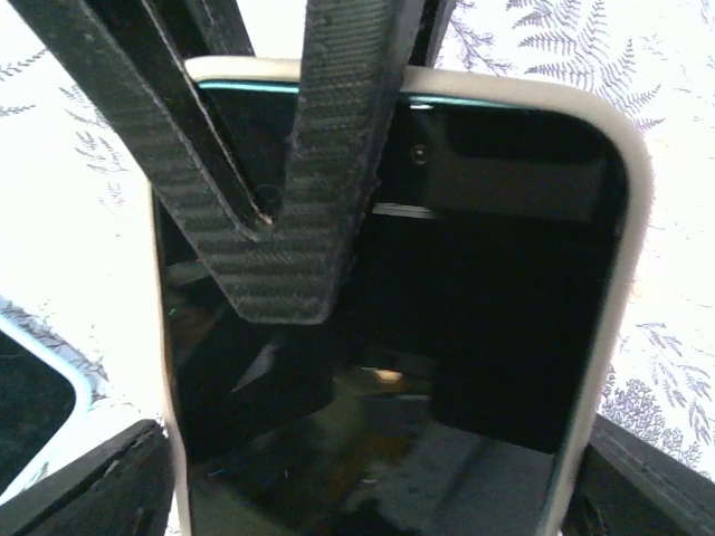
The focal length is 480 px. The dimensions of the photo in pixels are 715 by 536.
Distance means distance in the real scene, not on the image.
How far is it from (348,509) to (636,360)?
24.9cm

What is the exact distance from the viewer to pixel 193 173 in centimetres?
6.3

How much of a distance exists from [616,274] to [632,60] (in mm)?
327

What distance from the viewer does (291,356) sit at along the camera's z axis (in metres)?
0.08

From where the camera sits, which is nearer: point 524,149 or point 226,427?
point 524,149

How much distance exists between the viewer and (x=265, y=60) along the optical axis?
0.07 metres

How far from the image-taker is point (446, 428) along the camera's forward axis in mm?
82

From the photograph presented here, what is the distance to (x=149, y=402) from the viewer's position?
0.664 feet

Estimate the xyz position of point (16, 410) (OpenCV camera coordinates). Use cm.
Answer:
(-12.9, 5.4, 17.9)

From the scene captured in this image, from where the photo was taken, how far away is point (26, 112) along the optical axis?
20.9cm

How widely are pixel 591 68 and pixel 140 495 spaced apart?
341 mm

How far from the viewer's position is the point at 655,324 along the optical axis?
288mm

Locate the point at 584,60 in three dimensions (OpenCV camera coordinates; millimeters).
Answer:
(147, -134, 310)

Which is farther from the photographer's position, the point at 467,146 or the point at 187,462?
the point at 187,462

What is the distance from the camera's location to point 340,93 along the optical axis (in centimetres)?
5.3

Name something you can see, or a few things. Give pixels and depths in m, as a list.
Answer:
- phone [485,290]: 0.073 m

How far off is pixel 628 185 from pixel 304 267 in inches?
1.75

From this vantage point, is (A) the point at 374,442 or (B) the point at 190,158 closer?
(B) the point at 190,158
